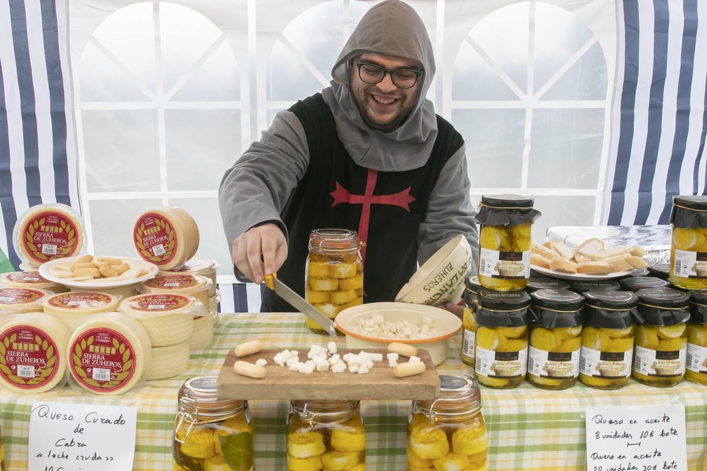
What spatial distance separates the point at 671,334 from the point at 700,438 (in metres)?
0.25

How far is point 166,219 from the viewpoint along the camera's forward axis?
1.61 meters

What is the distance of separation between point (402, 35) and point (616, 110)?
7.07 feet

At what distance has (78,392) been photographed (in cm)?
129

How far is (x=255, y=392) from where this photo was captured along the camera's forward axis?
106cm

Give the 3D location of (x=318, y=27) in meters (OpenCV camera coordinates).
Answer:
(-0.20, -1.22, 3.42)

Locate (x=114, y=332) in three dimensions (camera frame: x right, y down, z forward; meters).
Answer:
(-0.52, 0.21, 1.26)

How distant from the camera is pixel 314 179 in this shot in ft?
7.29

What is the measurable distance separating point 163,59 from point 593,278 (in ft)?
9.30

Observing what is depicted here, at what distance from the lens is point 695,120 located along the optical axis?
3572 millimetres

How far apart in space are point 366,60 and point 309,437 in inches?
53.2

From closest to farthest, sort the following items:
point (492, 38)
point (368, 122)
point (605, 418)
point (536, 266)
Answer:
point (605, 418) < point (536, 266) < point (368, 122) < point (492, 38)

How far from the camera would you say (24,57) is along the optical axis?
10.5 feet

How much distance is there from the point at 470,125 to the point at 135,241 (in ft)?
8.31

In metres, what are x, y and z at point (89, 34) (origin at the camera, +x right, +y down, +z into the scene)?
(-1.48, -1.13, 3.26)

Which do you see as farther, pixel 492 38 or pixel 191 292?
pixel 492 38

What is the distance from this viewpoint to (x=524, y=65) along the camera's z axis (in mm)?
3559

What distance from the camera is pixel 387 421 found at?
1236mm

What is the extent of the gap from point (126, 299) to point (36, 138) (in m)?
2.36

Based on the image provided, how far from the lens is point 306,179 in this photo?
7.33ft

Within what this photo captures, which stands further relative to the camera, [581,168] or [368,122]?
[581,168]

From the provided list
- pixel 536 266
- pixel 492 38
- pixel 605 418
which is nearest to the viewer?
pixel 605 418

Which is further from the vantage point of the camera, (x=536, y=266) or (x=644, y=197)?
(x=644, y=197)
